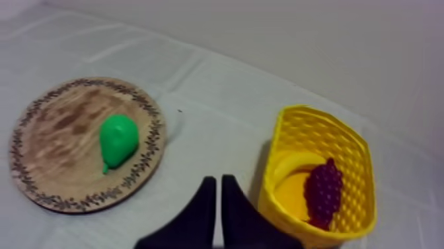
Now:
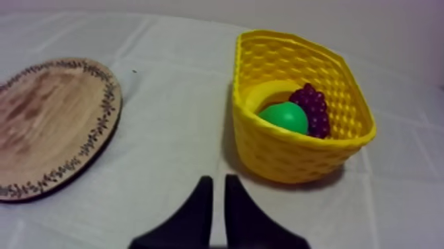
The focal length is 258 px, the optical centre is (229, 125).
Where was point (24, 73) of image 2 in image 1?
[74, 84]
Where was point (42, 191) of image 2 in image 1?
[84, 210]
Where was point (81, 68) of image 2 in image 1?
[130, 96]
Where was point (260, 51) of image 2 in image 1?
[297, 123]
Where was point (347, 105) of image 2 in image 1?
[359, 190]
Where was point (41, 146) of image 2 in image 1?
[86, 166]
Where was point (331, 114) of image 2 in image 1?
[344, 193]
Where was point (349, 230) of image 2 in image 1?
out of view
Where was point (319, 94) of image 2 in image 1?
[338, 173]
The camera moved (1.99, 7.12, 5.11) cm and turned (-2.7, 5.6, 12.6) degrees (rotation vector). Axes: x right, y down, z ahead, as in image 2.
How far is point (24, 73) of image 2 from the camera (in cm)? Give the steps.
Same point in image 1: (74, 84)
Lens distortion: too large to triangulate
Depth ≈ 37.7 cm
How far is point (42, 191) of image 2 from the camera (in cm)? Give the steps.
Same point in image 1: (84, 210)
Lens distortion: too large to triangulate
Depth ≈ 24.1 cm
